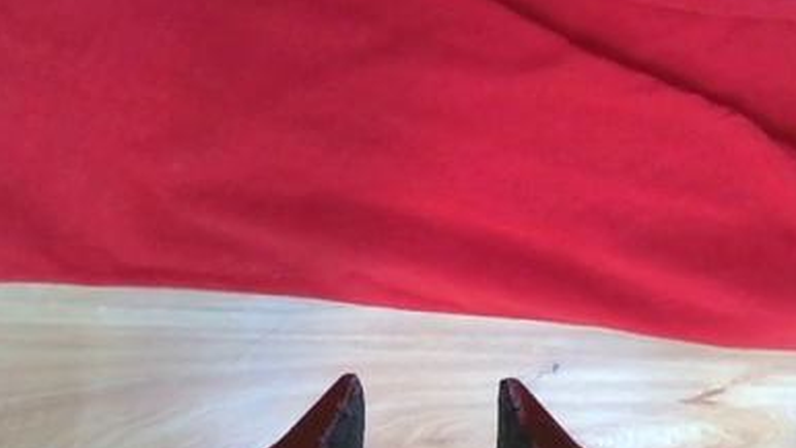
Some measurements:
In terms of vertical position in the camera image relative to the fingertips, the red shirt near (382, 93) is further up.
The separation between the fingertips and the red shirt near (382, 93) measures 11 cm.
